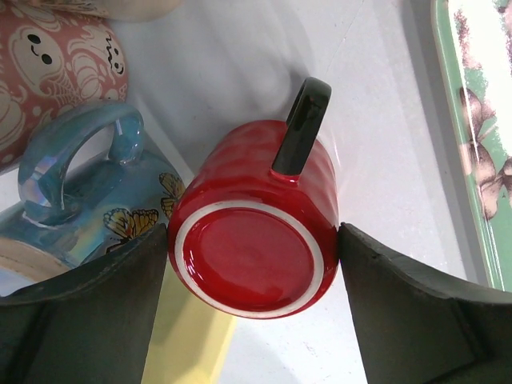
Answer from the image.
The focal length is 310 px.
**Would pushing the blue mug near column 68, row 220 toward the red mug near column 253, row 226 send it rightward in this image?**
Yes.

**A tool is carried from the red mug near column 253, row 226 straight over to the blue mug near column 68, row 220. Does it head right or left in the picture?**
Left.

